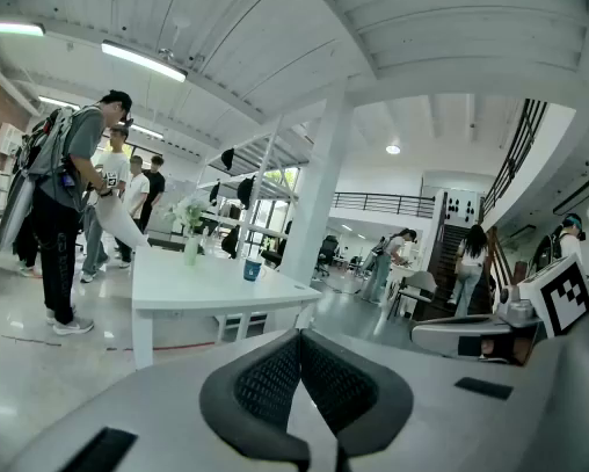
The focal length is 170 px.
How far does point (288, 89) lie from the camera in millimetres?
2098

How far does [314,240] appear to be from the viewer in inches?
64.94

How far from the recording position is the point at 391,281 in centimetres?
290.2

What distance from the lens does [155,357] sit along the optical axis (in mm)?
882

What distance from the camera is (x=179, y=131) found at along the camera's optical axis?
11.306ft

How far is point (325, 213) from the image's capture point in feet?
5.528

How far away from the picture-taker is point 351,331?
177.4cm

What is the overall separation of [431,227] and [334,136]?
232.6 cm

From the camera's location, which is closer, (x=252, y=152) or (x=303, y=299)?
(x=303, y=299)

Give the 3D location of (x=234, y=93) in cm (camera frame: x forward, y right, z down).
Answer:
(231.0, -95.4, -228.2)

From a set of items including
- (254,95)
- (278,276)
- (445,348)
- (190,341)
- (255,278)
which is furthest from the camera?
(254,95)

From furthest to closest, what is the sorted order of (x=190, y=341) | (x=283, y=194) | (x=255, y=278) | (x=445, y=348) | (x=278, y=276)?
(x=283, y=194)
(x=190, y=341)
(x=278, y=276)
(x=255, y=278)
(x=445, y=348)

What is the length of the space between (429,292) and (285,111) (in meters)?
3.554

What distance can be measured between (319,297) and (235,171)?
267.3 centimetres

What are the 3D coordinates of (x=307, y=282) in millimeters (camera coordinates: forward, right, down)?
(1682, 131, 457)

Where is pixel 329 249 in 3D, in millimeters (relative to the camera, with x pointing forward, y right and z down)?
(4861, 996, 389)

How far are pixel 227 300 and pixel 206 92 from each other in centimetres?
302.4

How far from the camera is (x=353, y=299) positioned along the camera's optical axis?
3001 mm

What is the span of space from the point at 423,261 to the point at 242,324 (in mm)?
2917

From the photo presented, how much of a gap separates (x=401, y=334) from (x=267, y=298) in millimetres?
2162

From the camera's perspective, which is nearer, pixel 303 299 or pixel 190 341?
pixel 303 299

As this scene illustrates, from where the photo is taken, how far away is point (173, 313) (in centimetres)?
41.7

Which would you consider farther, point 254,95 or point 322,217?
point 254,95
